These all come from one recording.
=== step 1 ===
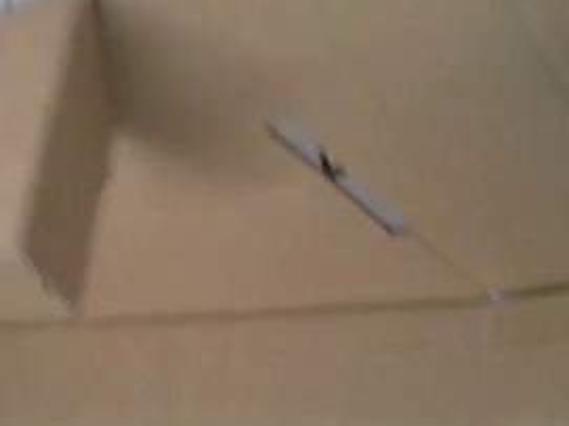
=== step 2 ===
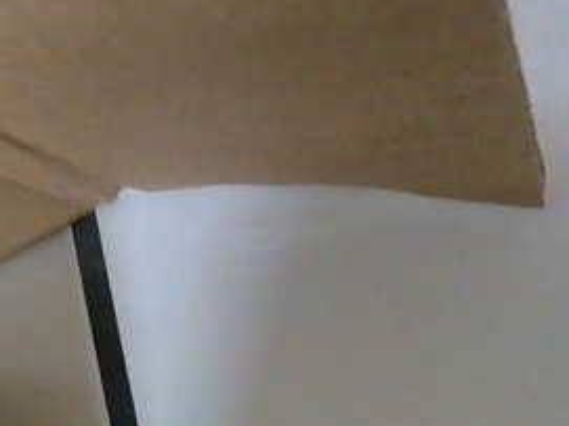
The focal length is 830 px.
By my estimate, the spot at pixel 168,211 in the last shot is 10 cm from the camera.
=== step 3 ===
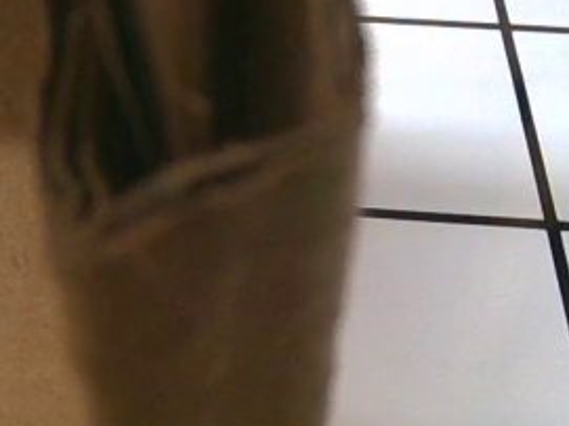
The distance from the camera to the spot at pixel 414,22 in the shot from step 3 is 32 cm.
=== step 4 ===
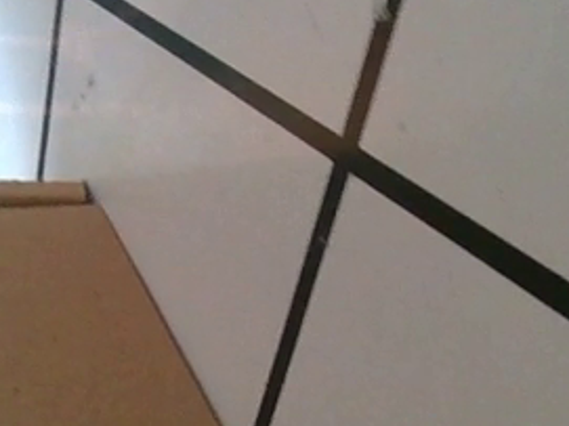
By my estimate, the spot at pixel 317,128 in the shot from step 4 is 13 cm from the camera.
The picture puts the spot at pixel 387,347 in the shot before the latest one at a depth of 22 cm.
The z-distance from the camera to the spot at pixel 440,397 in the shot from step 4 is 11 cm.
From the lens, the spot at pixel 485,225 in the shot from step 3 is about 25 cm away.
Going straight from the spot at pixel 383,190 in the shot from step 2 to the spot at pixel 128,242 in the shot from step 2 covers 3 cm.
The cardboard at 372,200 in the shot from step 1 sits 20 cm from the camera.
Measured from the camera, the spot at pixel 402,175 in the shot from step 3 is 26 cm away.
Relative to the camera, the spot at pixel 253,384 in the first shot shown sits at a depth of 28 cm.
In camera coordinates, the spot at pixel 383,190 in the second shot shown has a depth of 9 cm.
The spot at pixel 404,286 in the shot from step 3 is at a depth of 23 cm.
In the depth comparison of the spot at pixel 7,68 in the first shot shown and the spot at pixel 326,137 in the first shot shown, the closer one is the spot at pixel 7,68 in the first shot shown.
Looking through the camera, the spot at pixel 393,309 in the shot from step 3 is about 22 cm away.
